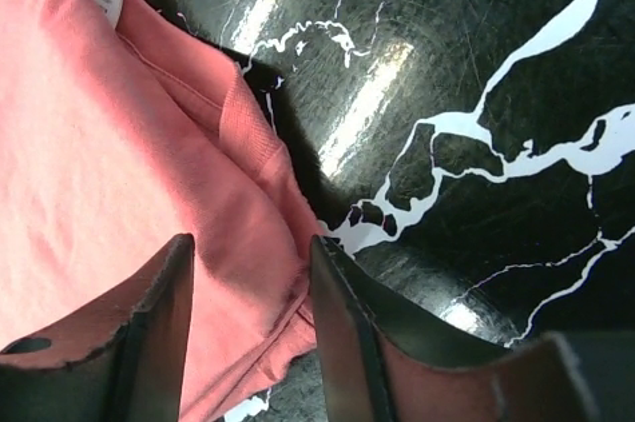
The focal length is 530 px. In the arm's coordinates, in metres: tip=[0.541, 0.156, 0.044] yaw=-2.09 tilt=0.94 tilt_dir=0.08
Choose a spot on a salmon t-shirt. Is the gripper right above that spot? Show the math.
Salmon t-shirt: at (71, 140)
Where the gripper would land: (267, 238)
Gap right in the picture ≈ -0.090 m
Gap up in the picture ≈ 0.027 m
Picture right, in the arm's axes = (cos(yaw), sin(yaw)) = (cos(-2.09), sin(-2.09)) = (-0.496, -0.868)
Picture up, in the arm's axes = (-sin(yaw), cos(yaw)) = (0.868, -0.496)
Move = gap right × picture right + gap up × picture up = -0.090 × (-0.496, -0.868) + 0.027 × (0.868, -0.496) = (0.068, 0.065) m
New position = tip + move = (0.541, 0.156) + (0.068, 0.065) = (0.609, 0.221) m
Distance to move = √(0.068² + 0.065²) = 0.094 m
Lined up (within 0.02 m)? 0.094 ≥ 0.02, so no
